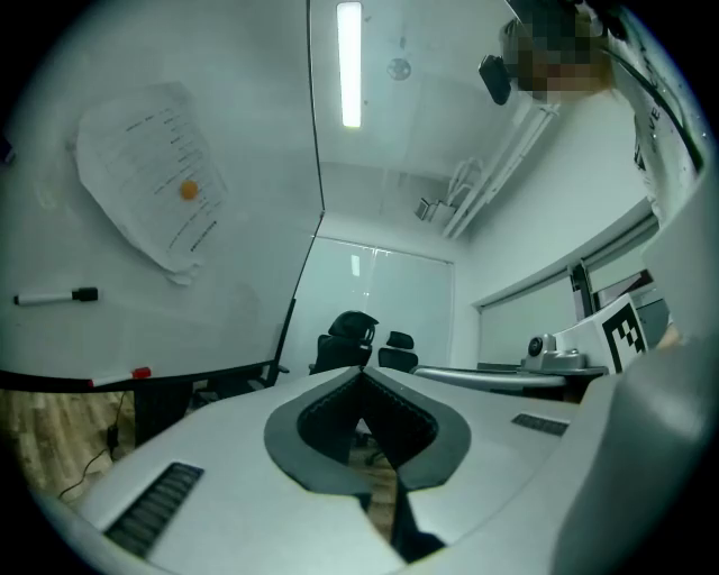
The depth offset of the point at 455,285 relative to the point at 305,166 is 1.71 m.
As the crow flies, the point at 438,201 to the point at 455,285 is 1.35 m.
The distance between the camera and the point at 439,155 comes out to 2.13 m.
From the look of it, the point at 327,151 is 2.53 m from the camera.
